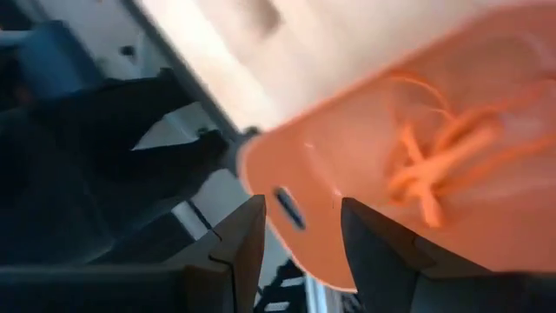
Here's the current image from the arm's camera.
[request] camera to the orange basket at pixel <417, 175> distance pls
[reply] 15.0cm
[request] Sideways distance, fingertips to the orange basket at pixel <417, 175>?
[reply] 6.3cm right
